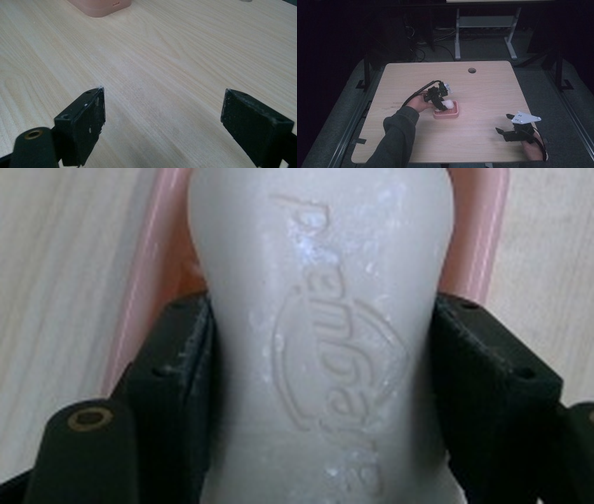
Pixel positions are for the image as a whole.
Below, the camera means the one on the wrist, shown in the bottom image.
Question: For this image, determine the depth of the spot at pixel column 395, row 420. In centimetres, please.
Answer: Around 7.6 cm.

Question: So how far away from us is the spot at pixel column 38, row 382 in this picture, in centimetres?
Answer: About 15.2 cm from the camera.

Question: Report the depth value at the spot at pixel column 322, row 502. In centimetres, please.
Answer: Depth: 7.2 cm.

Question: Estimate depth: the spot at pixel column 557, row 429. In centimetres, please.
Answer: About 6.9 cm from the camera.

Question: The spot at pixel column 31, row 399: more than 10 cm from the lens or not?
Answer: yes

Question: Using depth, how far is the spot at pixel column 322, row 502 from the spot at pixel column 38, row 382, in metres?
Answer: Somewhere around 0.115 m.

